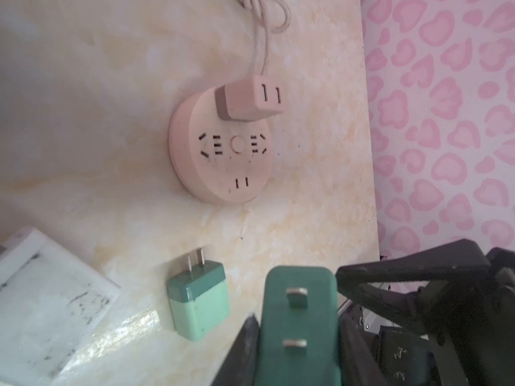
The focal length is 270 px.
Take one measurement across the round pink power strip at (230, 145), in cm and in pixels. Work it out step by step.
Real size ≈ 9.7 cm
Opposite edges: (168, 147), (269, 144)
Apparent size = √((269 - 168)² + (147 - 144)²) = 101 px
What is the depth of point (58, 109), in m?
0.164
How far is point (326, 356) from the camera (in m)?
0.076
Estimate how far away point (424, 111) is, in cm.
61.9
